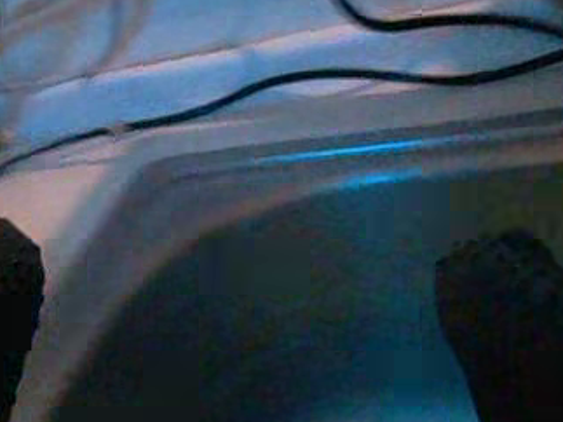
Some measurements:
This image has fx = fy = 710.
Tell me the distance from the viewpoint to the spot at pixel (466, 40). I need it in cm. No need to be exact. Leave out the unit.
40
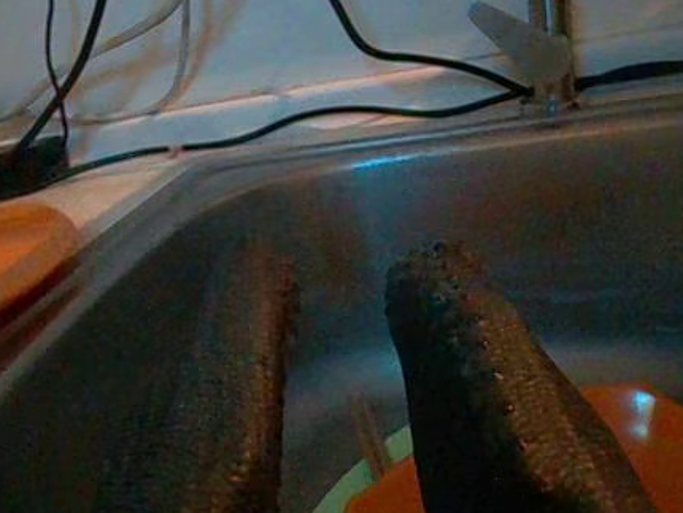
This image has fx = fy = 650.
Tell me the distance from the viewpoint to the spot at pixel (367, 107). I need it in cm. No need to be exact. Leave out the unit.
51
